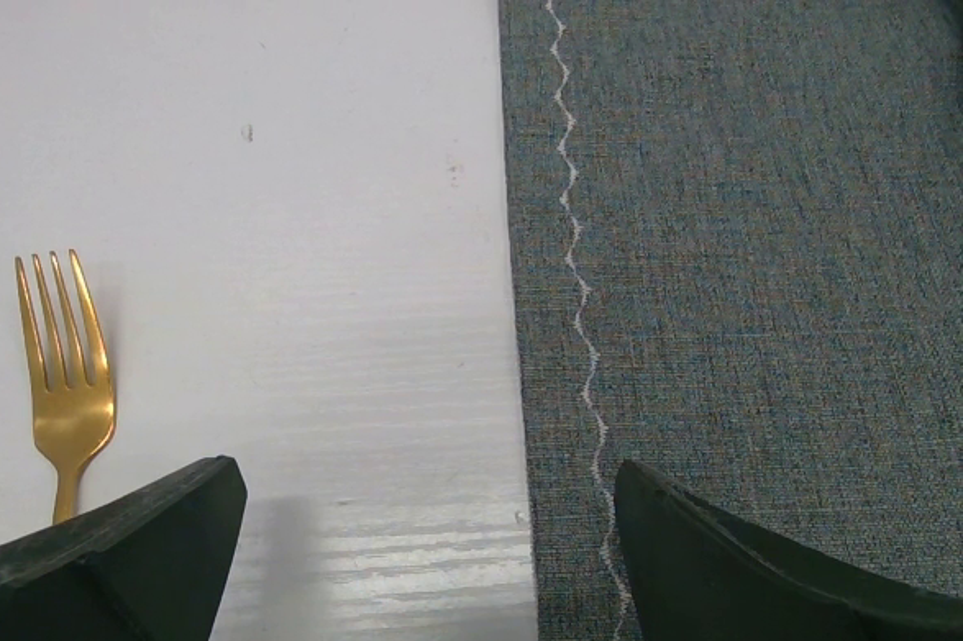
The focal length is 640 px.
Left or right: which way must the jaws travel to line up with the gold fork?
Pretty sure it's left.

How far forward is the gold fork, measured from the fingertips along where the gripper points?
Roughly 3.5 centimetres.

